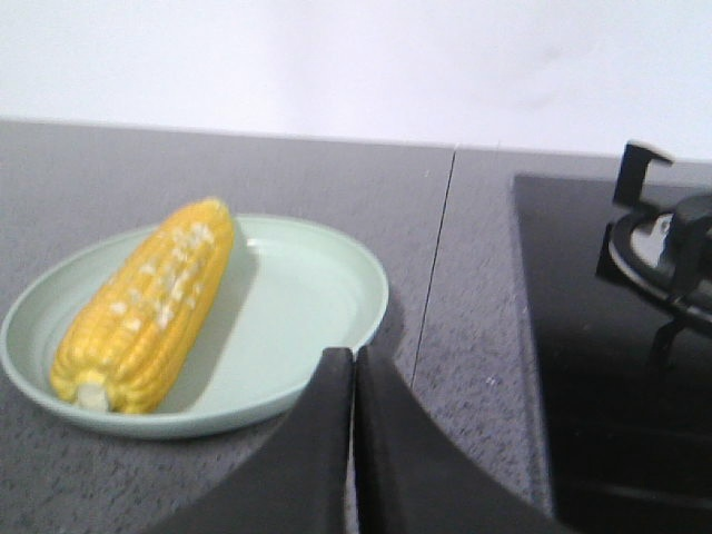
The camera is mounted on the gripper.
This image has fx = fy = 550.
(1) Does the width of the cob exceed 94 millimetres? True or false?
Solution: false
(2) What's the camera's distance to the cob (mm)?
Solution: It's 230 millimetres away.
